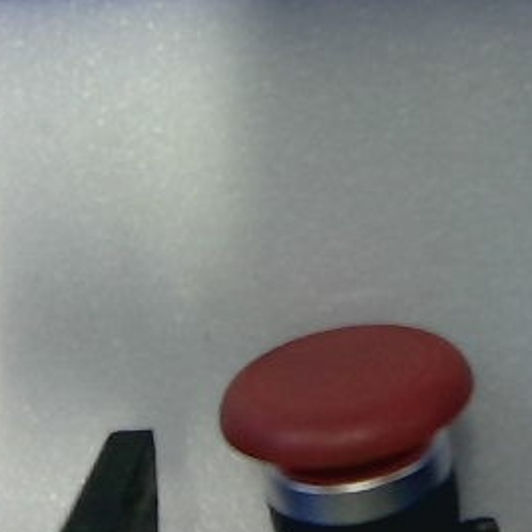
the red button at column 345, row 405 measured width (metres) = 0.035
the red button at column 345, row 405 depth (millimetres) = 129
